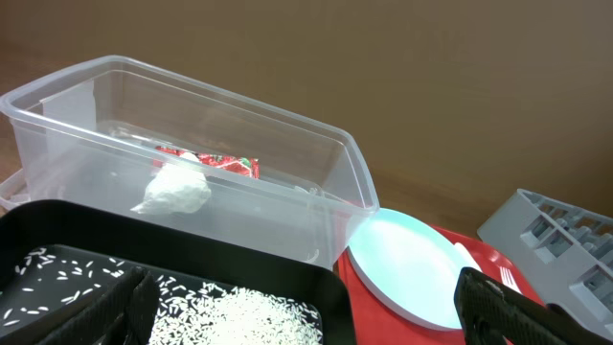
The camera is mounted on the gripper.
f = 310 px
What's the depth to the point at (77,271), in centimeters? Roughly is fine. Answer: I'd estimate 24cm.
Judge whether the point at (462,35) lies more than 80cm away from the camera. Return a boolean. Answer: False
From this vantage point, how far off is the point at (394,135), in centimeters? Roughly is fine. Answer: The camera is 63cm from the point at (394,135).
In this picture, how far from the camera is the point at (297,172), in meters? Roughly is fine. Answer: Looks like 0.45m.
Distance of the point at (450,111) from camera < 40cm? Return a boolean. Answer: False
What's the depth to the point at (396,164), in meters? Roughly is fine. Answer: I'd estimate 0.66m.
